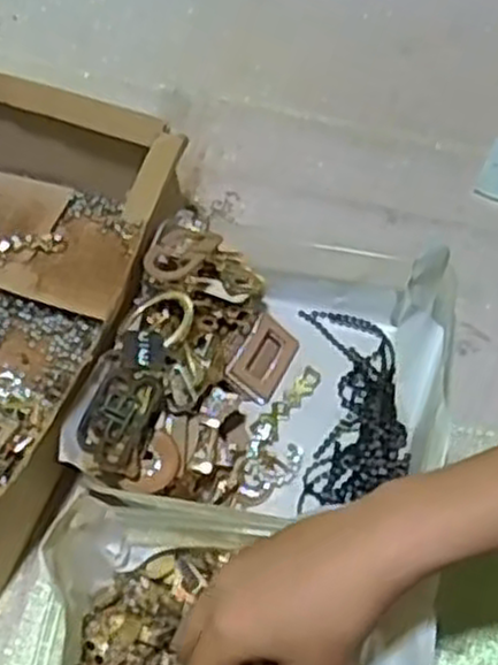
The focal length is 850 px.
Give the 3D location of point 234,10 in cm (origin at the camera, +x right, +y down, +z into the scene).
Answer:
(-1.4, -28.8, 74.6)

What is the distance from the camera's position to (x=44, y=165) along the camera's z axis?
0.656 meters

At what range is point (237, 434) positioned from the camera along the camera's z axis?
563 millimetres

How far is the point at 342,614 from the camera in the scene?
36.7 centimetres

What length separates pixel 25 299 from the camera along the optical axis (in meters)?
0.607

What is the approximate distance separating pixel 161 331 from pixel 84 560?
0.141 metres

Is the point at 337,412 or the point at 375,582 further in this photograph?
the point at 337,412

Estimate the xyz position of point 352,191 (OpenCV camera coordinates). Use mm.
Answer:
(82, -111, 664)

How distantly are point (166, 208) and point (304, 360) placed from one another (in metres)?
0.143

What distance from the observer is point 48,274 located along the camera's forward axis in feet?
1.992

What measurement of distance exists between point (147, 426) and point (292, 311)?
16.5 cm

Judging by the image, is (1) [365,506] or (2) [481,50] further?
(2) [481,50]

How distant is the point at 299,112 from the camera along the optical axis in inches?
27.56

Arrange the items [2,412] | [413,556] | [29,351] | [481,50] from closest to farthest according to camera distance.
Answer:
[413,556], [2,412], [29,351], [481,50]

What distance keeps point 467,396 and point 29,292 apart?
0.311 m

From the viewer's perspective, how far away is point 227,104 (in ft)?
2.327

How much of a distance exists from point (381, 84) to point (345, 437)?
1.050 ft

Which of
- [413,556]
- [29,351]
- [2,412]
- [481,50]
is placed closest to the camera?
[413,556]

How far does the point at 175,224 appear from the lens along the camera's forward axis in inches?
21.84

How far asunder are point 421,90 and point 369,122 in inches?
2.07

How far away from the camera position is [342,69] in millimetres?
714

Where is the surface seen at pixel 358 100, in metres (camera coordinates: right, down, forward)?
(0.092, -0.195, 0.701)
